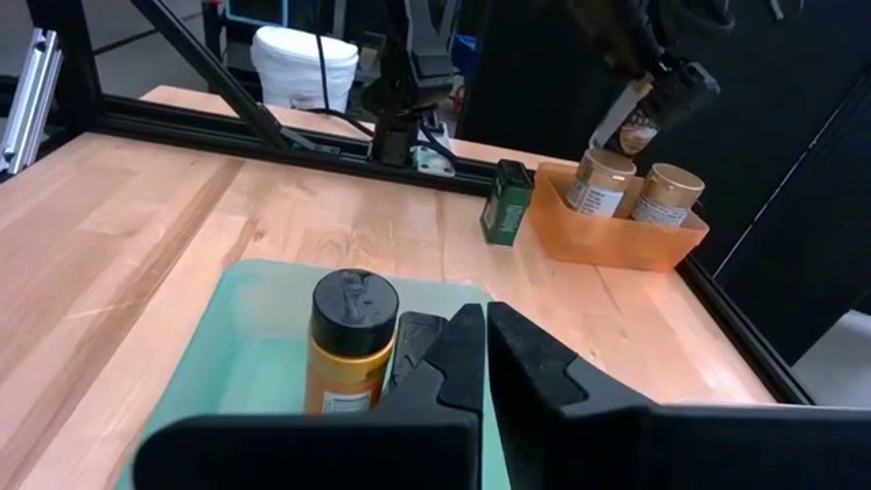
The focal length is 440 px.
Would pushing the small dark green block at (509,198) to the right, as seen from the camera, move it toward the dark lid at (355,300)?
[1] yes [2] no
2
Which direction, right or left as seen in the image, should the small dark green block at (509,198) be nudged to get it farther from the dark lid?
[1] right [2] left
1
Would the small dark green block at (509,198) need a longer hook than the dark lid to pull it in to the camera?
[1] no [2] yes
2
To make the dark lid as far from the camera as the small dark green block at (509,198), which way would the dark lid need to move, toward the camera or away from the camera?
[1] away from the camera [2] toward the camera
1
With image rows numbered from the top starting at zero, is the row number of the dark lid smaller than that of the small dark green block at (509,198)?
[1] yes [2] no
2
